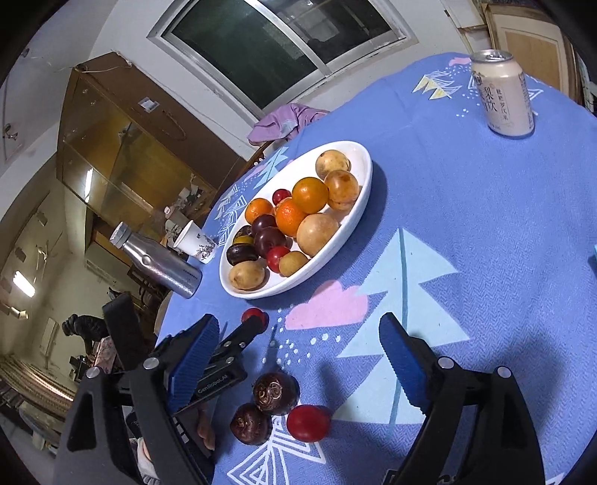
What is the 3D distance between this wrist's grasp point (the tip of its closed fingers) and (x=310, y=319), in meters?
0.084

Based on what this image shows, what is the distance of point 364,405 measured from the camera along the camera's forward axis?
13.1 centimetres

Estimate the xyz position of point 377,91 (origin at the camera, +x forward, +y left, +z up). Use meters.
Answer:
(0.398, -0.174, 0.366)

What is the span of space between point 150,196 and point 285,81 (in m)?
1.288

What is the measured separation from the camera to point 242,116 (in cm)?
125.4

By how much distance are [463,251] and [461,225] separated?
0.97 inches

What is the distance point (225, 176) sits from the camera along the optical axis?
1.307 m

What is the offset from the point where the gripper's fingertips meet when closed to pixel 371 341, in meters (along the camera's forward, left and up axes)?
(0.028, -0.052, -0.029)

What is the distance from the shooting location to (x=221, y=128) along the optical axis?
1300mm

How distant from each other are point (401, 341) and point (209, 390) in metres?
0.146

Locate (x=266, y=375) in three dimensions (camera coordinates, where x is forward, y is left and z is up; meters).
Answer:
(0.178, 0.029, -0.104)

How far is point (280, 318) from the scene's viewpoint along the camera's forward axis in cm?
23.8

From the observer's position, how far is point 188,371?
0.243ft

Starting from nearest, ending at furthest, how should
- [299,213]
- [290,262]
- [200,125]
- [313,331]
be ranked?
[313,331] → [290,262] → [299,213] → [200,125]

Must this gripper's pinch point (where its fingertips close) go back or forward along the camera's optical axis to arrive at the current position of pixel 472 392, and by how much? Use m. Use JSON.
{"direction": "back", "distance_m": 0.073}

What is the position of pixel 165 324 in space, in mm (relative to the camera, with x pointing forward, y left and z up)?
(452, 315, -164)

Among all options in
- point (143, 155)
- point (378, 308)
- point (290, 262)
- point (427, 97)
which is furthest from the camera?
point (143, 155)

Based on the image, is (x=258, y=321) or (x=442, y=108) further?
(x=442, y=108)

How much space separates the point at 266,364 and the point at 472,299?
0.194m

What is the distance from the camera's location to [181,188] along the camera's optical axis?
1.478 meters

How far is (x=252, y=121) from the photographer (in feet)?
4.306

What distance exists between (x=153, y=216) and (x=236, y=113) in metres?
1.090

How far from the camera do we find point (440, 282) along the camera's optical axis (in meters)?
0.144

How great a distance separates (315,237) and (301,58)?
141.4 centimetres

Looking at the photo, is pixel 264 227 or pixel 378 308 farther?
pixel 264 227

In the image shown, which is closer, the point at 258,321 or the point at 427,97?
the point at 258,321

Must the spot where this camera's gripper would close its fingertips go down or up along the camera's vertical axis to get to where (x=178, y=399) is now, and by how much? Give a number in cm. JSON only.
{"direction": "down", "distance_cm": 1.7}
